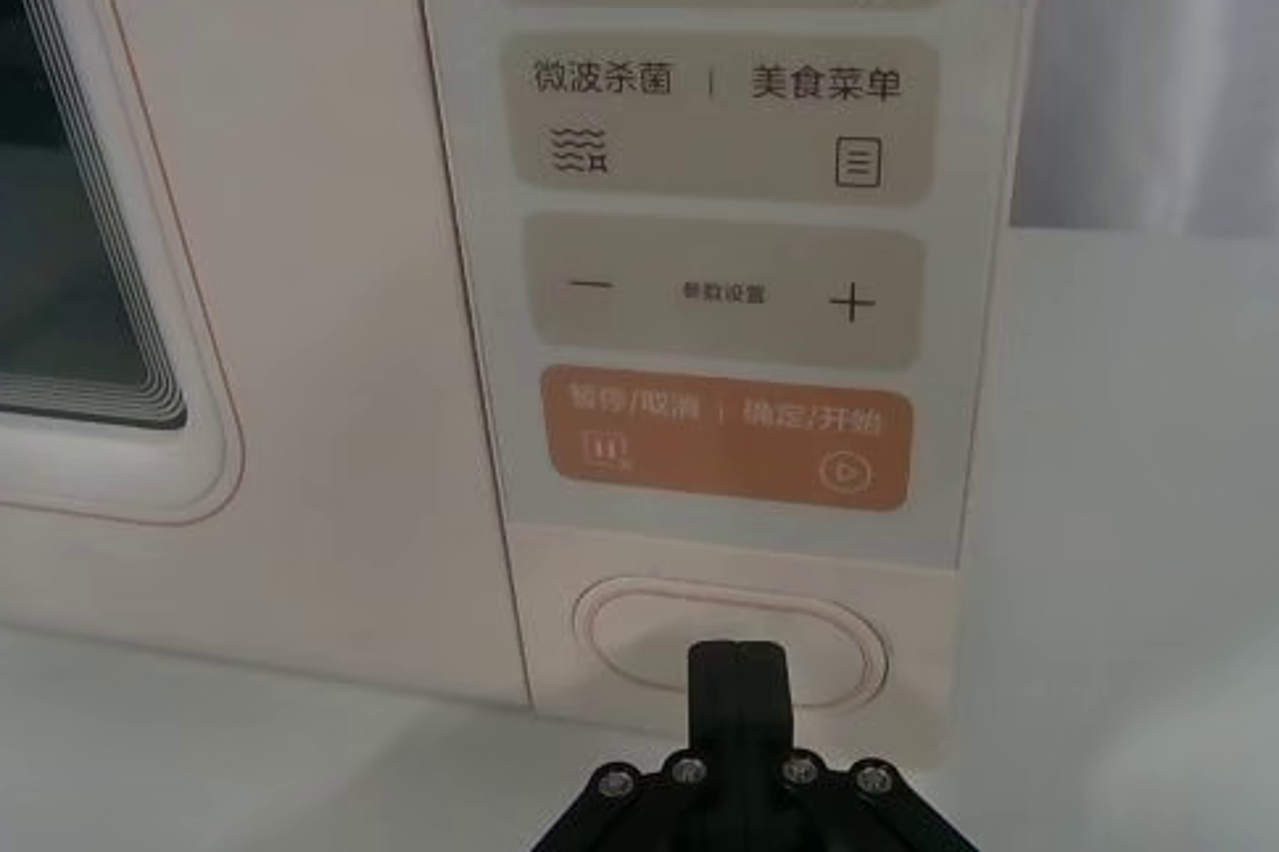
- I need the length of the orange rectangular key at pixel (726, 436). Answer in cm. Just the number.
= 6
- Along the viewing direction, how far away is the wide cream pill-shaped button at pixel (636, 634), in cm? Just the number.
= 19
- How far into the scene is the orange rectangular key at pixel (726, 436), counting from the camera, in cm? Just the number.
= 16
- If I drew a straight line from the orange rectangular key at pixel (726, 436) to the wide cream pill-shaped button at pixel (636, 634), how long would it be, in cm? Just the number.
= 5
